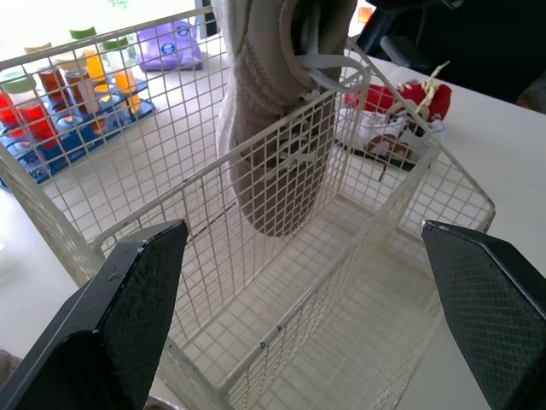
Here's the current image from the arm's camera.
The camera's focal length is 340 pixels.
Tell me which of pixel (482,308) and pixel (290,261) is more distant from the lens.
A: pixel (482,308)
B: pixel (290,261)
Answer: B
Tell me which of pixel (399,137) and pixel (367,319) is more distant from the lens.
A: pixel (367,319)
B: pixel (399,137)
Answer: B
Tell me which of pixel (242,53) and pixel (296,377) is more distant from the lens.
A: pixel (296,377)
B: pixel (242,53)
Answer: A
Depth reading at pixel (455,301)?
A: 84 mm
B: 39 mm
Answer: A
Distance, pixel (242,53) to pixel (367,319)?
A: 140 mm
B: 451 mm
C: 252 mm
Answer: C
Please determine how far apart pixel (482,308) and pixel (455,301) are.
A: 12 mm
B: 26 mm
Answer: A
